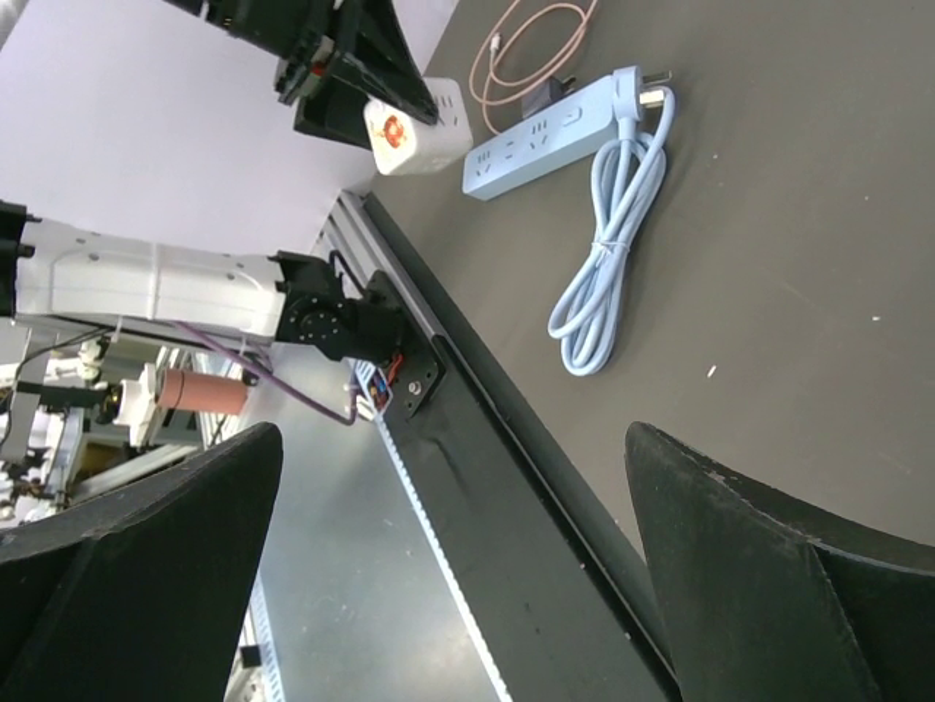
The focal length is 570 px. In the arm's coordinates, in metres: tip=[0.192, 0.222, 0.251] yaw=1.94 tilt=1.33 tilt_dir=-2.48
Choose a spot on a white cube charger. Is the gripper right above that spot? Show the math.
White cube charger: pixel (411, 146)
Going straight down, the gripper lands at: (799, 491)
Gap right in the picture: about -0.170 m
Gap up in the picture: about 0.244 m
Picture right, in the arm's axes = (cos(yaw), sin(yaw)) = (cos(1.94), sin(1.94)) = (-0.361, 0.933)
Picture up, in the arm's axes = (-sin(yaw), cos(yaw)) = (-0.933, -0.361)
Move = gap right * picture right + gap up * picture up = -0.170 * (-0.361, 0.933) + 0.244 * (-0.933, -0.361) = (-0.166, -0.247) m
New position = tip + move = (0.192, 0.222) + (-0.166, -0.247) = (0.026, -0.025) m
Length of the move = sqrt((-0.166)^2 + (-0.247)^2) = 0.298 m
Lined up (within 0.02 m)? 0.298 >= 0.02, so no
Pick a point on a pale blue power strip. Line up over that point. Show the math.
Pale blue power strip: pixel (570, 130)
Going straight down, the gripper lands at: (799, 491)
Gap right in the picture: about -0.109 m
Gap up in the picture: about 0.280 m
Picture right, in the arm's axes = (cos(yaw), sin(yaw)) = (cos(1.94), sin(1.94)) = (-0.361, 0.933)
Picture up, in the arm's axes = (-sin(yaw), cos(yaw)) = (-0.933, -0.361)
Move = gap right * picture right + gap up * picture up = -0.109 * (-0.361, 0.933) + 0.280 * (-0.933, -0.361) = (-0.222, -0.203) m
New position = tip + move = (0.192, 0.222) + (-0.222, -0.203) = (-0.030, 0.019) m
Length of the move = sqrt((-0.222)^2 + (-0.203)^2) = 0.301 m
Already lined up (within 0.02 m)? 0.301 >= 0.02, so no
